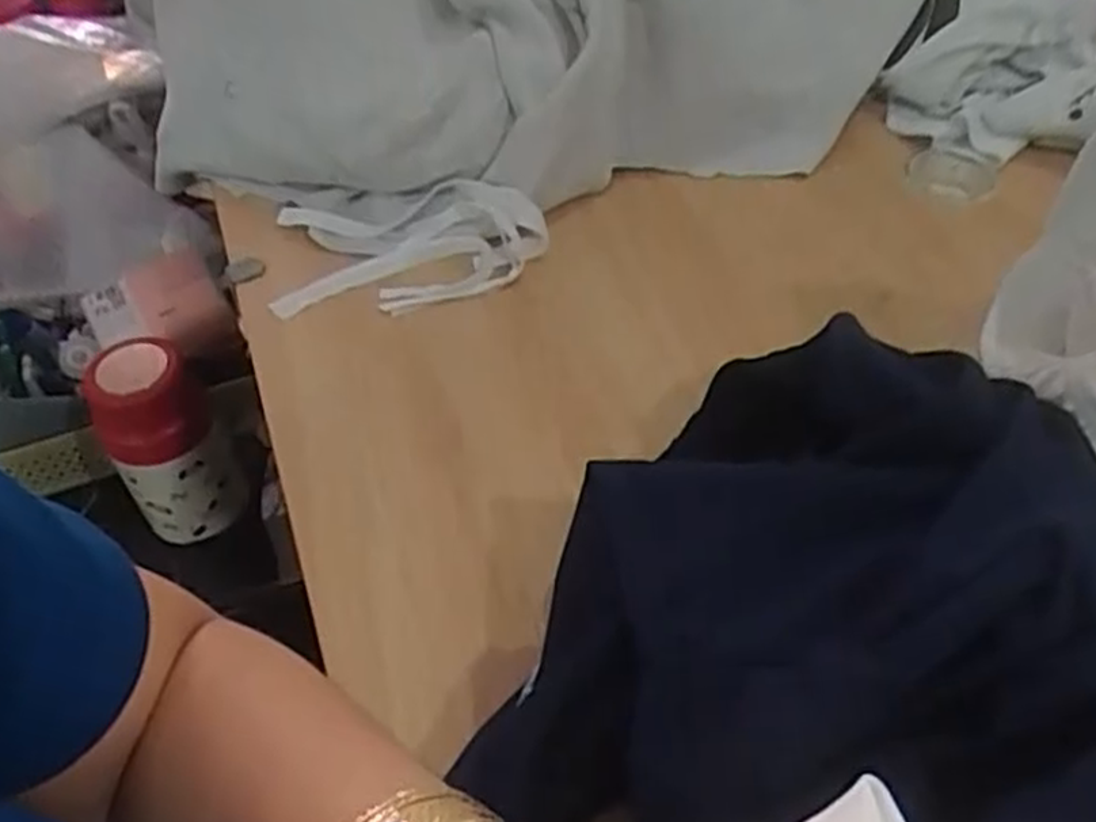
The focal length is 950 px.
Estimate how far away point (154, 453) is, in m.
0.820
